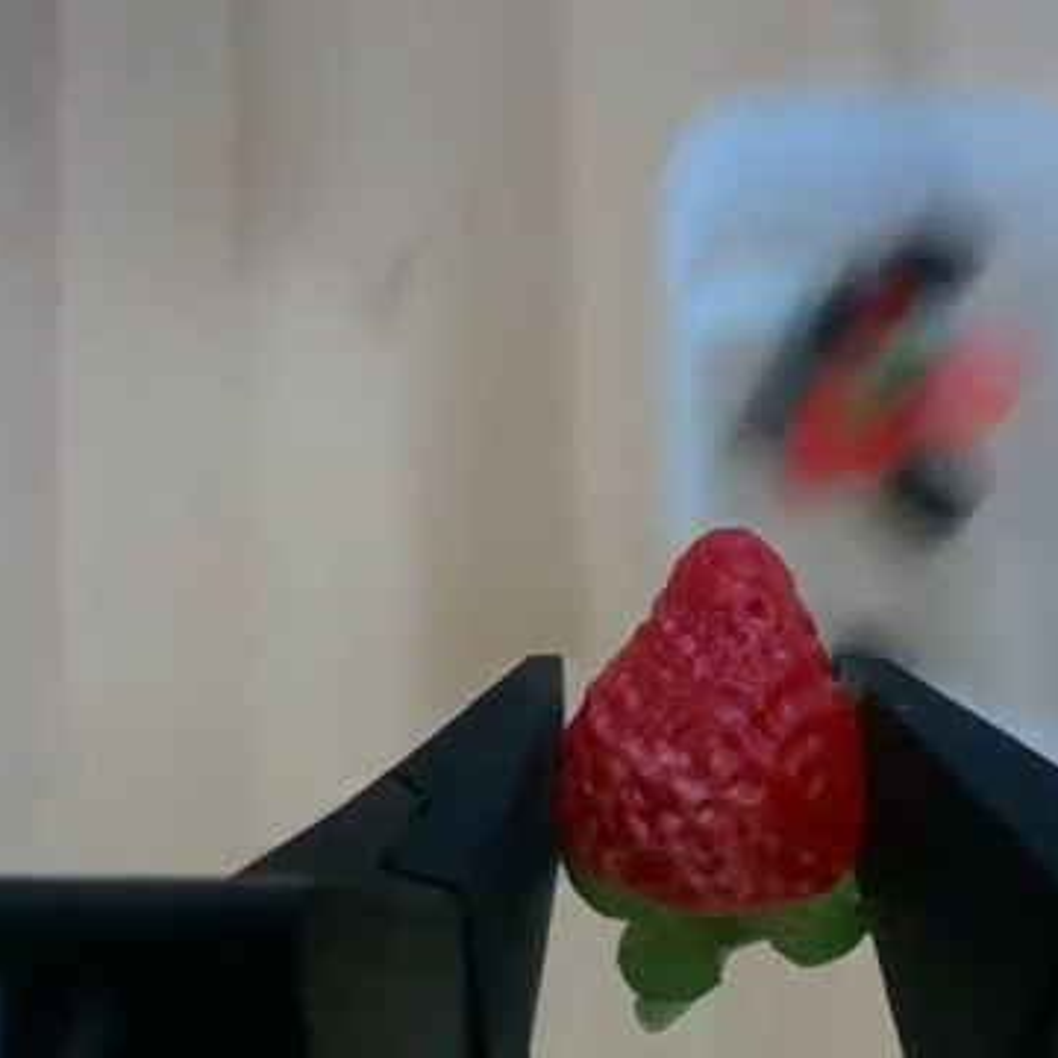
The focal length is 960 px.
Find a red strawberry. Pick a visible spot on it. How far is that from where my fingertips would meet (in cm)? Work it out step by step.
Where the fingertips would meet: at (693, 704), depth ≈ 11.0 cm
Red strawberry: at (712, 733), depth ≈ 8.2 cm
Forward = object depth - fingertip depth = 8.2 - 11.0 = -2.8 cm
Right of the fingertips ≈ -0.1 cm
Down from the fingertips ≈ -0.2 cm
Total distance = √(forward² + right² + down²) = √((-2.8)² + (-0.1)² + (-0.2)²) = 2.8 cm
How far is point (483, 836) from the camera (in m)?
0.067
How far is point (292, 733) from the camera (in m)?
0.255
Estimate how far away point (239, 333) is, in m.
0.257
